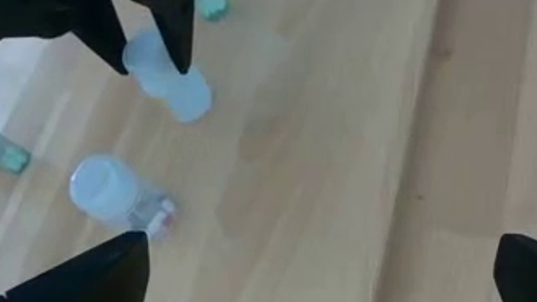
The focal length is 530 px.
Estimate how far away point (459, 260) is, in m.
0.307
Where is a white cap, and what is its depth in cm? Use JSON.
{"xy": [103, 182], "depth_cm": 27.8}
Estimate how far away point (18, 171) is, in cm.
45.1
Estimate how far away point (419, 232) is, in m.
0.321
